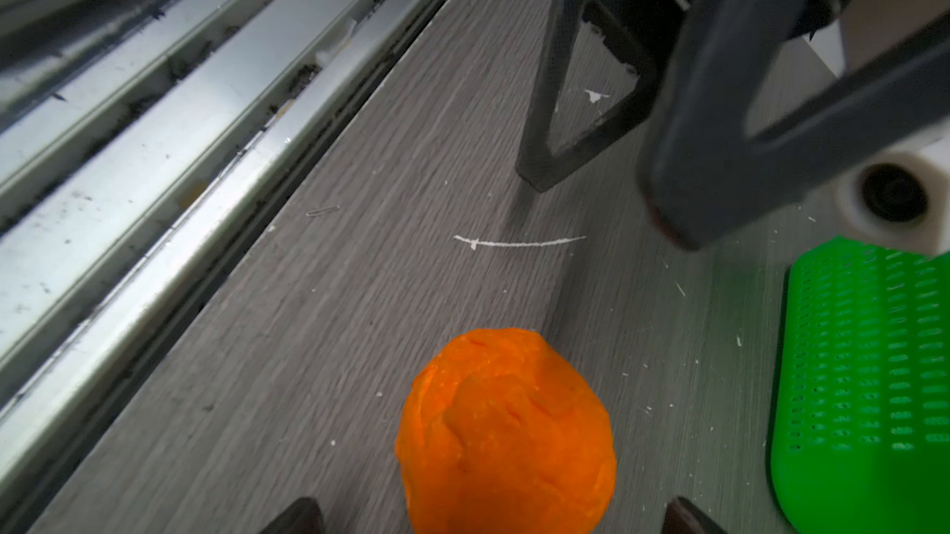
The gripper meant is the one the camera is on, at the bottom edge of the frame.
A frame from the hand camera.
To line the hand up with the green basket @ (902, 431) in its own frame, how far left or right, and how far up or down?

In the gripper's own frame, pointing the fingers straight at the green basket @ (902, 431) calls for a shift of 185 millimetres right and 34 millimetres down.

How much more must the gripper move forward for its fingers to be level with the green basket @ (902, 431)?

The green basket: 64 millimetres.

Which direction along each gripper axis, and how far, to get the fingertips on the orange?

That's 1 millimetre right, 19 millimetres up and 3 millimetres forward.

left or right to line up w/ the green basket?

I'm going with right.

